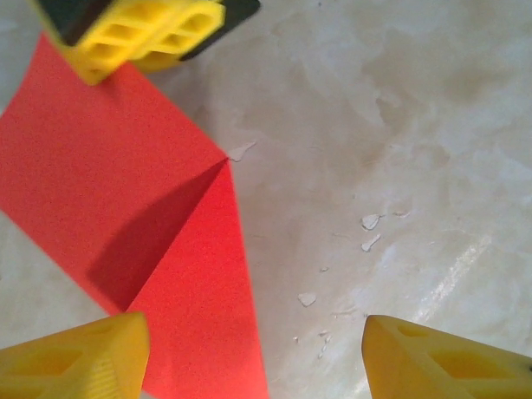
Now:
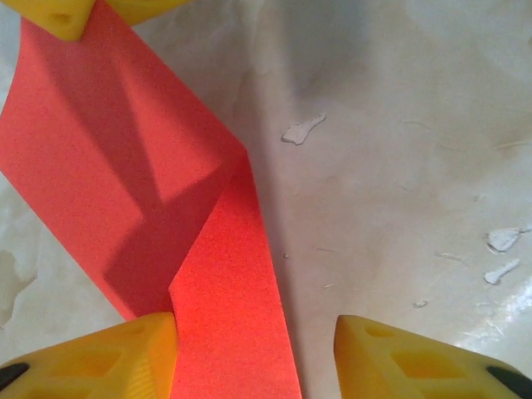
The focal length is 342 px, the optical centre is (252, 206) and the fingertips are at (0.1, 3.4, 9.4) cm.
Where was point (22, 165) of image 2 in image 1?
[3, 177]
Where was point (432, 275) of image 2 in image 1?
[330, 248]
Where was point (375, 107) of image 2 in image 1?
[289, 137]
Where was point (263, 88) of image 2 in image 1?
[212, 121]
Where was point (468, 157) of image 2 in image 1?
[347, 170]
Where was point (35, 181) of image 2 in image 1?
[15, 191]
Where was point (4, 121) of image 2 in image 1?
out of view
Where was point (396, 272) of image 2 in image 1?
[307, 249]
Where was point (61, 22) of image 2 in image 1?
[93, 74]
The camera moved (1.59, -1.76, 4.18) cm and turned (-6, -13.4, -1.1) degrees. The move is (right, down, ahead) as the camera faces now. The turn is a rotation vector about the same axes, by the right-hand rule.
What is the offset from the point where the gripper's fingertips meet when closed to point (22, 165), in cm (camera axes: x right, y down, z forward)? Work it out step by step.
Same point in image 1: (3, 177)
Lens distortion: small
Corrected for the turn = (3, 177) rotated by (6, 13.4, 1.1) degrees = (108, 143)
Parallax in x = 108 - 22 = 86 px
Pixels from centre = 108 - 252 = -144 px
Depth = (focal length * move right - pixels from centre * move ahead) / parallax = (342 * 1.59 - (-144) * 4.18) / 86 = (543.78 - (-601.92)) / 86 = 1145.7 / 86 = 13.3 cm
Right of the camera ≈ -9.1 cm
Down from the camera ≈ -1.6 cm
From the fingertips = (right, down, depth) - fingertips = (-9.1, -1.6, 13.3) - (0.1, 3.4, 9.4) = (-9.2, -5.0, 3.9) cm
Between the fingers? no
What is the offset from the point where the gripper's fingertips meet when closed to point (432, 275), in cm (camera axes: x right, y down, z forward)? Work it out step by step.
Same point in image 1: (330, 248)
Lens distortion: small
Corrected for the turn = (330, 248) rotated by (6, 13.4, 1.1) degrees = (419, 216)
Parallax in y = 216 - 275 = -59 px
Pixels from centre = 216 - 206 = 10 px
Depth = (focal length * move down - pixels from centre * move ahead) / parallax = (342 * (-1.76) - 10 * 4.18) / (-59) = (-601.92 - 41.8) / (-59) = -643.72 / (-59) = 10.9 cm
Right of the camera = (x - centre x) * depth / focal length = (432 - 252) * 10.9 / 342 = 5.7 cm
Down from the camera = (y - centre y) * depth / focal length = (275 - 206) * 10.9 / 342 = 2.2 cm
From the fingertips = (right, down, depth) - fingertips = (5.7, 2.2, 10.9) - (0.1, 3.4, 9.4) = (5.6, -1.2, 1.5) cm
Between the fingers? no
